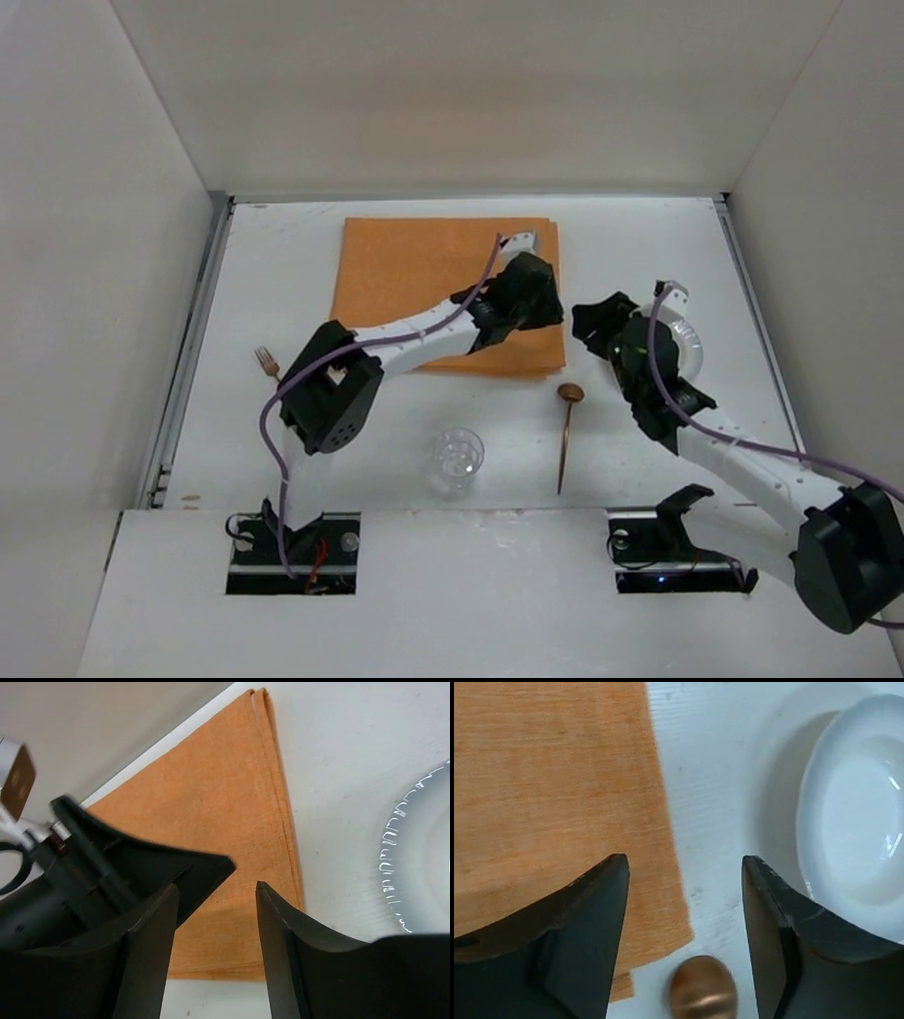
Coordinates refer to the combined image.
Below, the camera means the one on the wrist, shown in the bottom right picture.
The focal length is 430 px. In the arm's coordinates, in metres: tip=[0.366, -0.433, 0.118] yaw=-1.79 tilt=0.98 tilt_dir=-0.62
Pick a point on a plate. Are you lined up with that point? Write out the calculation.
Plate: pixel (879, 818)
Where the gripper would land, going straight down: (610, 842)
Offset right in the picture ≈ 0.221 m
Offset up in the picture ≈ 0.008 m
Picture right, in the arm's axes = (cos(yaw), sin(yaw)) = (cos(-1.79), sin(-1.79)) = (-0.217, -0.976)
Picture up, in the arm's axes = (-sin(yaw), cos(yaw)) = (0.976, -0.217)
Move = offset right × picture right + offset up × picture up = 0.221 × (-0.217, -0.976) + 0.008 × (0.976, -0.217) = (-0.040, -0.217) m
New position = tip + move = (0.366, -0.433) + (-0.040, -0.217) = (0.326, -0.650) m
Distance to move = √((-0.040)² + (-0.217)²) = 0.221 m
Lined up (within 0.02 m)? 0.221 ≥ 0.02, so no
